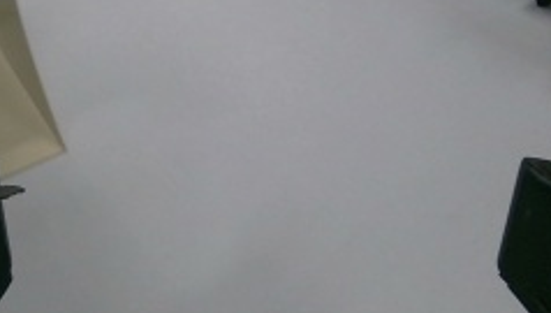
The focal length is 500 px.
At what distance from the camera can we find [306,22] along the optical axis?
1.055 feet

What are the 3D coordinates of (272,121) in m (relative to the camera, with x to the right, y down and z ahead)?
(-0.003, -0.017, 0.258)

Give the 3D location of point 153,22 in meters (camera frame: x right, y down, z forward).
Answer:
(-0.074, -0.081, 0.302)

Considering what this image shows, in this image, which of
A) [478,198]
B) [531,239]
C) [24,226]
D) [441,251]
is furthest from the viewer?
[478,198]

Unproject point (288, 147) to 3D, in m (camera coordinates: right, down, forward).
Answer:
(0.005, -0.004, 0.248)

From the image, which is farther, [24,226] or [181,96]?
[181,96]

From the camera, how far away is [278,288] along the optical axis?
0.201 m

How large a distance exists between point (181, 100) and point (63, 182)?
75 millimetres

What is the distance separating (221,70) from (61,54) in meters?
0.089

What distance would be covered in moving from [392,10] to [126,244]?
0.237 metres

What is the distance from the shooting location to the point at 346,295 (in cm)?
20.4

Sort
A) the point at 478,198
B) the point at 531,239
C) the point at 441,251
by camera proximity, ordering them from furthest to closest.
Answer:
the point at 478,198, the point at 441,251, the point at 531,239

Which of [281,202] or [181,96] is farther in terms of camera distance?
[181,96]

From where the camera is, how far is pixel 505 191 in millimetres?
253

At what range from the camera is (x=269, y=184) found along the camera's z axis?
0.231 m

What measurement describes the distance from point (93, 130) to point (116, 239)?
0.208 feet

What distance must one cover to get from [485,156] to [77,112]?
206mm

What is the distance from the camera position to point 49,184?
0.215m

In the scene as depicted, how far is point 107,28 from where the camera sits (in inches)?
11.46

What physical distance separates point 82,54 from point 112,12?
0.042 metres

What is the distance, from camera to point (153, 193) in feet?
0.723

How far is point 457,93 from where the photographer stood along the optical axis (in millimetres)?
294
